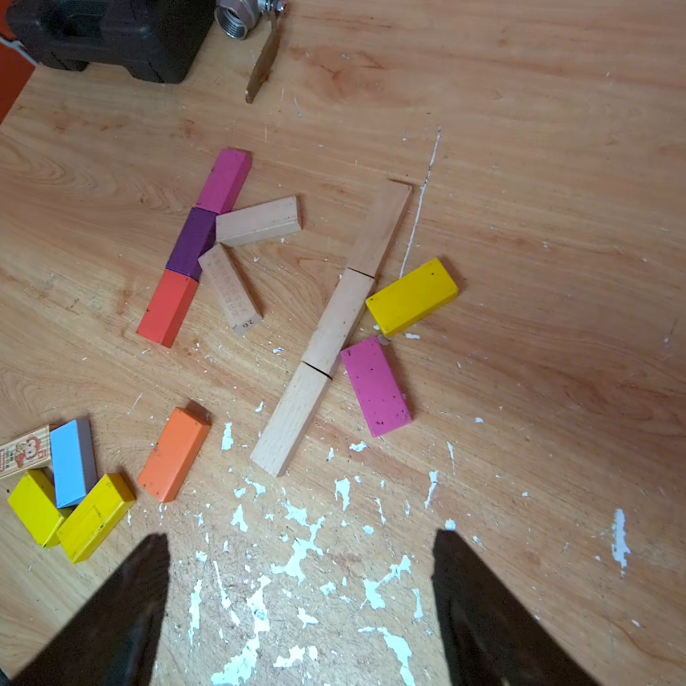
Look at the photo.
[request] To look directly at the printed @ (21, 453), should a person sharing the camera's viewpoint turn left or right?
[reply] Left
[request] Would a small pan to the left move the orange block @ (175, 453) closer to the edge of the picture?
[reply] No
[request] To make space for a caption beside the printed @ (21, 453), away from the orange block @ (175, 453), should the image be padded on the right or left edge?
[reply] Left
